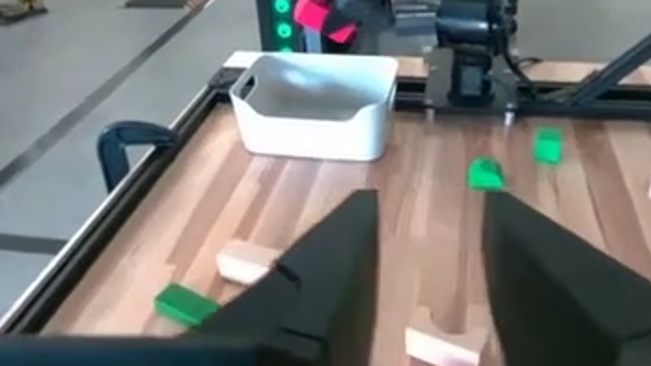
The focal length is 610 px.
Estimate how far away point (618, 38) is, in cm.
303.7
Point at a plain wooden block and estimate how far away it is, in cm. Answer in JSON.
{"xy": [452, 351], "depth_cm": 46.4}
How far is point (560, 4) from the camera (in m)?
3.461
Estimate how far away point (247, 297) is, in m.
0.067
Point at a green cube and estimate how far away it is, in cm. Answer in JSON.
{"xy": [485, 178], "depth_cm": 68.8}
